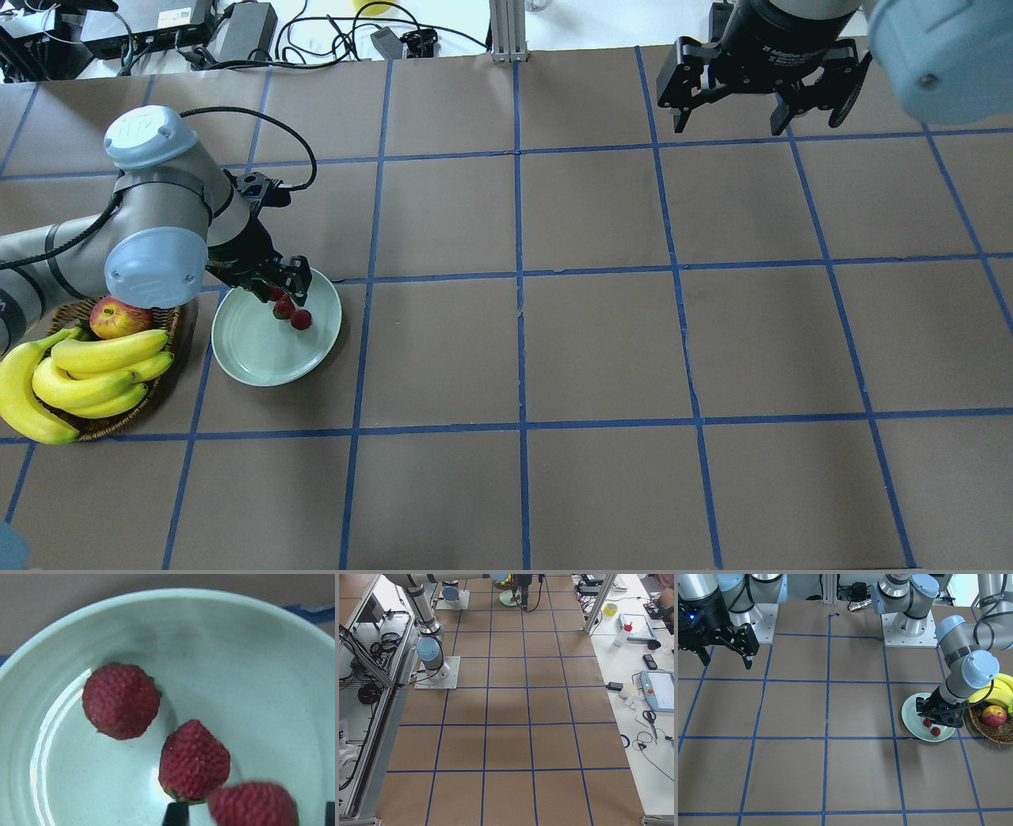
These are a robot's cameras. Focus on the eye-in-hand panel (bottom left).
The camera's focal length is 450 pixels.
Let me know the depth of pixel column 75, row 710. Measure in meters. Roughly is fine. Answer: ~0.20 meters
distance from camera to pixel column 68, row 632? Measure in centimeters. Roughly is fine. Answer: ~18 centimeters
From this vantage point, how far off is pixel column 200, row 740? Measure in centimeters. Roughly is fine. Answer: ~18 centimeters
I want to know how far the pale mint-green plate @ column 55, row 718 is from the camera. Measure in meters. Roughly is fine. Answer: ~0.20 meters
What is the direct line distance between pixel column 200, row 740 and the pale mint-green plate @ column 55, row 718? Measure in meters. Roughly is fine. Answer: ~0.06 meters
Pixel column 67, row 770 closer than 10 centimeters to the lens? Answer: no
